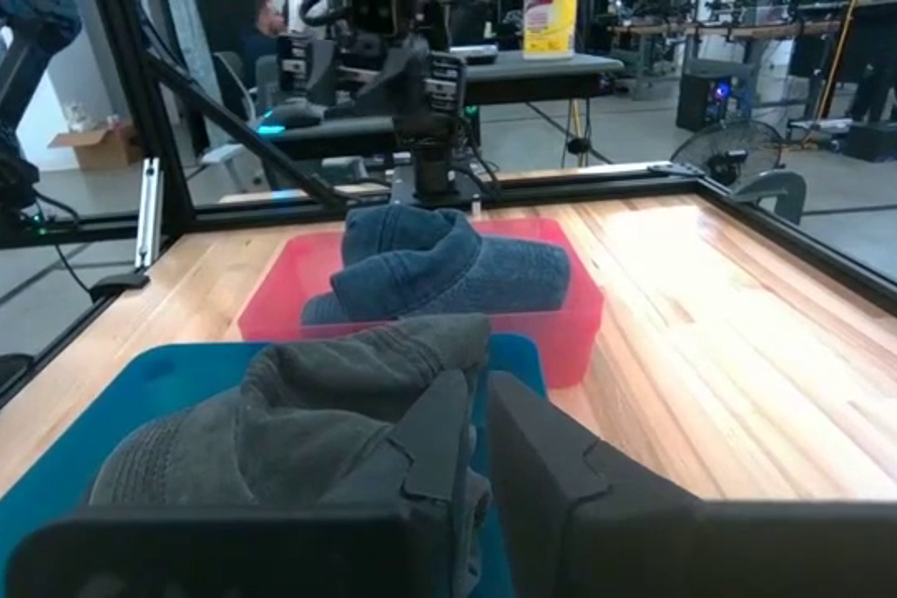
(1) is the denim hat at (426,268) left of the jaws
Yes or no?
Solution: Yes.
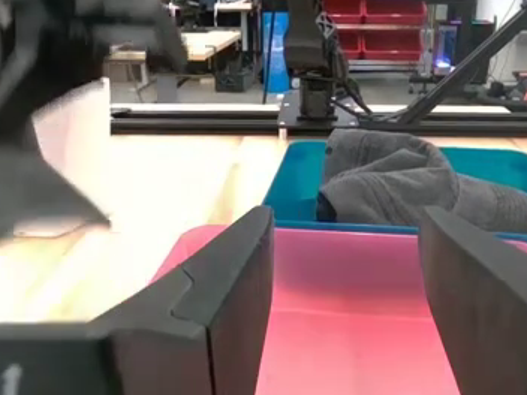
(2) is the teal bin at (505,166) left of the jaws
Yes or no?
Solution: No.
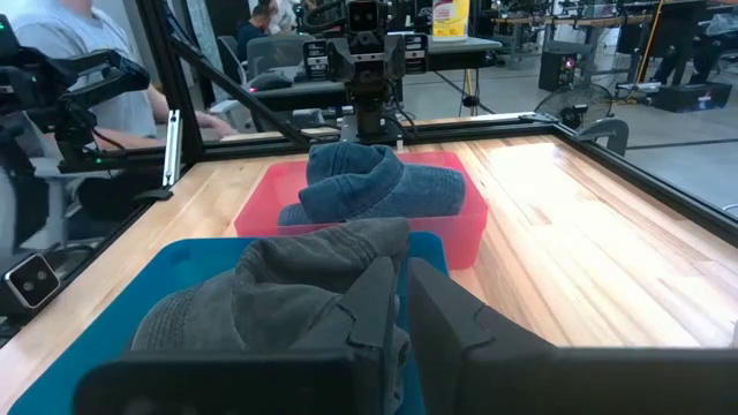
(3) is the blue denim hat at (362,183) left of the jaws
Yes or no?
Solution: Yes.
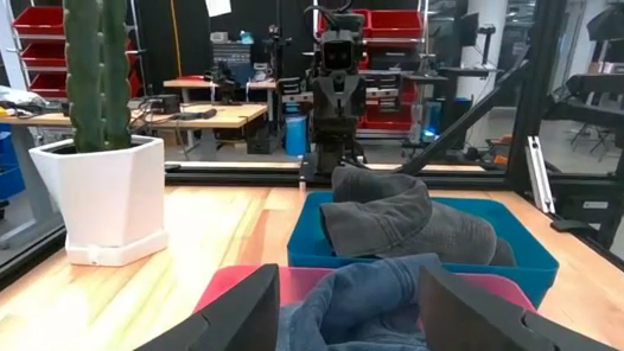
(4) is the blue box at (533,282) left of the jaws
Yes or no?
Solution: No.
